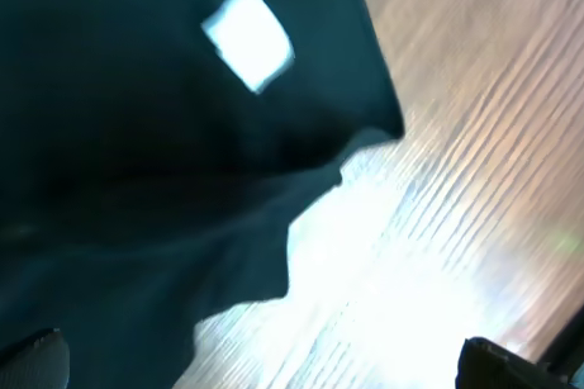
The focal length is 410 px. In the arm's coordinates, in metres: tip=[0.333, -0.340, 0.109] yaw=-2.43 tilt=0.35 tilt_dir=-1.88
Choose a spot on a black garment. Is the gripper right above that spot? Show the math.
Black garment: at (88, 180)
Where the gripper would land: (192, 214)
Error right in the picture ≈ -0.045 m
Error up in the picture ≈ 0.019 m
Picture right, in the arm's axes = (cos(yaw), sin(yaw)) = (cos(-2.43), sin(-2.43)) = (-0.757, -0.653)
Picture up, in the arm's axes = (-sin(yaw), cos(yaw)) = (0.653, -0.757)
Move = error right × picture right + error up × picture up = -0.045 × (-0.757, -0.653) + 0.019 × (0.653, -0.757) = (0.046, 0.015) m
New position = tip + move = (0.333, -0.340) + (0.046, 0.015) = (0.379, -0.325) m
Length of the move = √(0.046² + 0.015²) = 0.048 m
Lined up (within 0.02 m)? 0.048 ≥ 0.02, so no
